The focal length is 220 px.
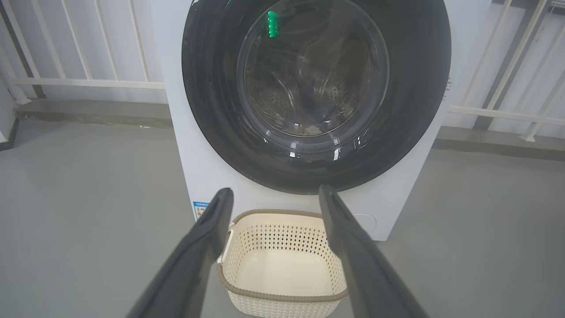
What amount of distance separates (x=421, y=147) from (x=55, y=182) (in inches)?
46.93

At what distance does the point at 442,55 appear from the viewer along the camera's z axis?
0.34 meters

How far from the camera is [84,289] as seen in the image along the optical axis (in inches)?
18.62

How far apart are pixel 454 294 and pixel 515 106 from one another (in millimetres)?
1269

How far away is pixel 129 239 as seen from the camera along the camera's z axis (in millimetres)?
598

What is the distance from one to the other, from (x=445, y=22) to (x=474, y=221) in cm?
73.5

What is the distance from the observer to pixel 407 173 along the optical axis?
0.50 meters

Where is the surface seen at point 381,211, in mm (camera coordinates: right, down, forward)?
(262, 152, 564)

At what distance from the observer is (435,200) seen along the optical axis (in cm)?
81.7

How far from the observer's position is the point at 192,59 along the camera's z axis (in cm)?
36.6

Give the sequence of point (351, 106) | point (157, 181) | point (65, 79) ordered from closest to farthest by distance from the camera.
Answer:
point (351, 106) → point (157, 181) → point (65, 79)

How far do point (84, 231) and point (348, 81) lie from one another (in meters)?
0.82

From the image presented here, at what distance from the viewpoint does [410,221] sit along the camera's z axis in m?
0.71

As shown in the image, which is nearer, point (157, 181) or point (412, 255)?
point (412, 255)

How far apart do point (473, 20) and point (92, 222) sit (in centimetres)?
103.9

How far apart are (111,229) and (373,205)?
746 millimetres

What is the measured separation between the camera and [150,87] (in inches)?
44.37

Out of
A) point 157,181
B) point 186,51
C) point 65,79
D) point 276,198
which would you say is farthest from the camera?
point 65,79

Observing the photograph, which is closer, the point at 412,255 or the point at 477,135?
the point at 412,255

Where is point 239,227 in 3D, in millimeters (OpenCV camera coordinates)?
(-105, 183, 534)

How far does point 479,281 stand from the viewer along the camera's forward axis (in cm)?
53.4

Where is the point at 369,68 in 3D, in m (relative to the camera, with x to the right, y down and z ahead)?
(0.164, -0.162, 0.402)

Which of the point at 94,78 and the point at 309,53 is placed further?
the point at 94,78
